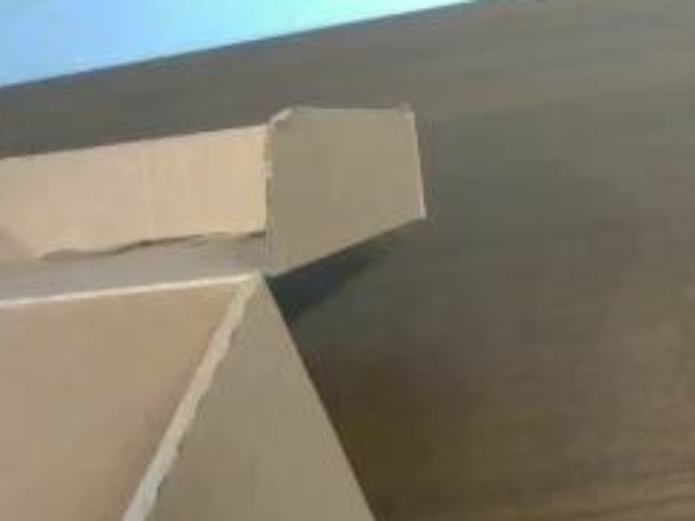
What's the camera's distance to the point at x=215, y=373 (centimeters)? 18.4 cm
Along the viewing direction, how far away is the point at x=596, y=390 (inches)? 11.5 in
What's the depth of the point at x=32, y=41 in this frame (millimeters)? 662 mm
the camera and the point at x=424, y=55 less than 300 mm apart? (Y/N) N
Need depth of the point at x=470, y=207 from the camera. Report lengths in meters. 0.400 m
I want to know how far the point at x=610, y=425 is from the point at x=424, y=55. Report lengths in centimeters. 31.1 cm
